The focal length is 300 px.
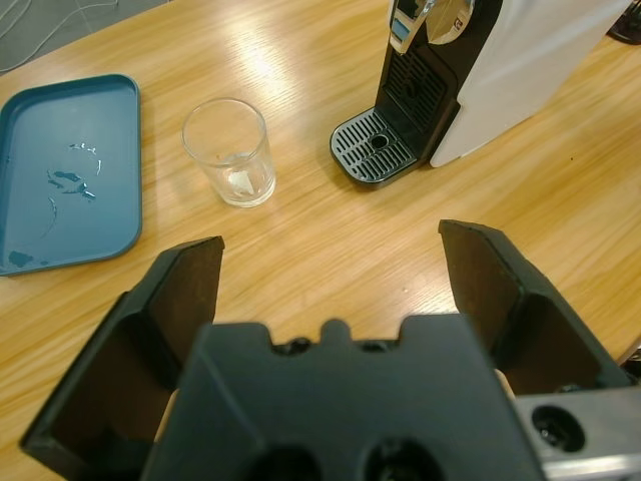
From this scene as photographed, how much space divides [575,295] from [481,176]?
16.2 cm

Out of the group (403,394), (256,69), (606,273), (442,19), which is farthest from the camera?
(256,69)

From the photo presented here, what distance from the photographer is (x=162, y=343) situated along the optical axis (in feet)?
0.258

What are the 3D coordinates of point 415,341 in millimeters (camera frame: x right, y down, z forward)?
(16, 15, 55)

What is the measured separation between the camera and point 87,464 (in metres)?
0.054

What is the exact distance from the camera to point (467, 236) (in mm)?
102

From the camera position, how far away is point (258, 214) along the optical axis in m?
0.326

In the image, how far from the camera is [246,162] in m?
0.255

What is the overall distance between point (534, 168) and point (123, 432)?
43.9 cm

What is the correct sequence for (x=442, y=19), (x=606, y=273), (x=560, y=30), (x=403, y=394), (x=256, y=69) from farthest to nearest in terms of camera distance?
1. (x=256, y=69)
2. (x=606, y=273)
3. (x=560, y=30)
4. (x=442, y=19)
5. (x=403, y=394)

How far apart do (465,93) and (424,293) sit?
181mm

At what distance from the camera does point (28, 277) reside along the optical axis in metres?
0.296

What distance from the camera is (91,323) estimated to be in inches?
11.27

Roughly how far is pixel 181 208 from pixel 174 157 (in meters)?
0.067

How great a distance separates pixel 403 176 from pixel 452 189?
5.8cm

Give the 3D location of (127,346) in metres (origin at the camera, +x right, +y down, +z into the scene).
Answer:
(-0.048, 0.021, 0.072)

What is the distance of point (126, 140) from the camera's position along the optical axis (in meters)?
0.344

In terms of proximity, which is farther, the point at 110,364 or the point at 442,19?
the point at 442,19

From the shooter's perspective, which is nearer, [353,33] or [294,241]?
[294,241]

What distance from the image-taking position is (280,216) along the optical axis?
32.7cm

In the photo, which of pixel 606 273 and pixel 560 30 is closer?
pixel 560 30

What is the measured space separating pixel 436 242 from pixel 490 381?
0.294 meters

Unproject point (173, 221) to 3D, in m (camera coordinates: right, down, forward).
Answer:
(-0.165, -0.041, 0.320)
